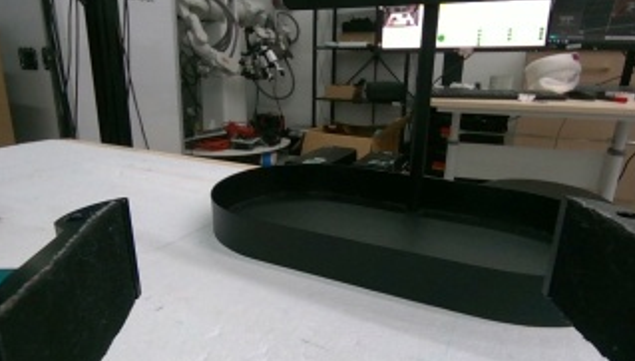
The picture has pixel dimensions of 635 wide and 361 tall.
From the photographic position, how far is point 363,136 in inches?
113.01

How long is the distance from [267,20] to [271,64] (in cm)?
35.6

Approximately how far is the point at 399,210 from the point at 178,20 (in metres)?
2.510

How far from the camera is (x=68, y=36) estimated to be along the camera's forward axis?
1564 mm

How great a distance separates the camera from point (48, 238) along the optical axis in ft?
1.015

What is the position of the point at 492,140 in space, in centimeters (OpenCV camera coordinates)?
(74.8, -16.9, 190.2)

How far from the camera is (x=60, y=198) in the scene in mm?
399

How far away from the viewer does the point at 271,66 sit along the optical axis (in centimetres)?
300.6

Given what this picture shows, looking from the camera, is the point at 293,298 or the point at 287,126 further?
the point at 287,126

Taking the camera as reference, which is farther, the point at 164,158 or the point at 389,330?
the point at 164,158

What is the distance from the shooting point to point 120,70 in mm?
1323

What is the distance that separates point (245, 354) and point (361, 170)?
248 millimetres

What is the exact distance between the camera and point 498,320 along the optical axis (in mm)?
231

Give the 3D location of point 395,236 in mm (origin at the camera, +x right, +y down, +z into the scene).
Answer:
(61, 44, 345)

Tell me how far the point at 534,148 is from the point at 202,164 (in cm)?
160.7

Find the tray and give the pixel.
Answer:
(391,248)

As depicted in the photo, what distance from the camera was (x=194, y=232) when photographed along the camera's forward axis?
332 mm

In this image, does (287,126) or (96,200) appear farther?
(287,126)
